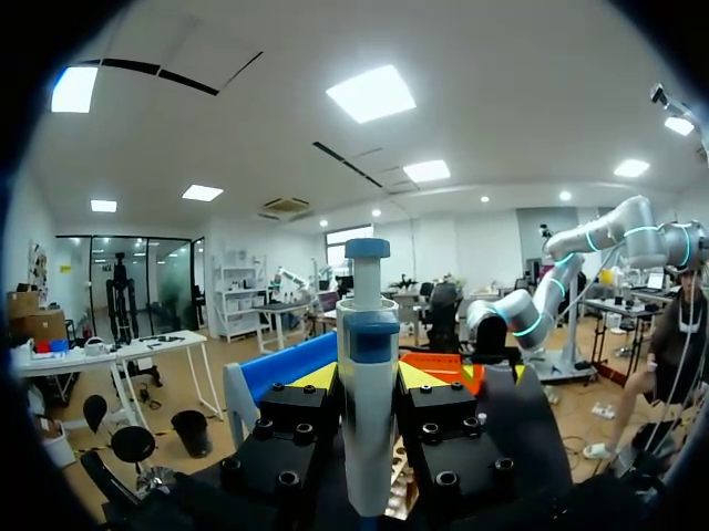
From the lens, the spot at [360, 164] is about 9.5 ft away.
Depth-wise, of the pipette near [368, 376] and the spot at [476, 136], the nearer is the pipette near [368, 376].
From the spot at [360, 164] to the pipette near [368, 376] it is 10.6 ft.
Relative to the camera, the spot at [206, 239] sits at a depth of 13.8 ft.
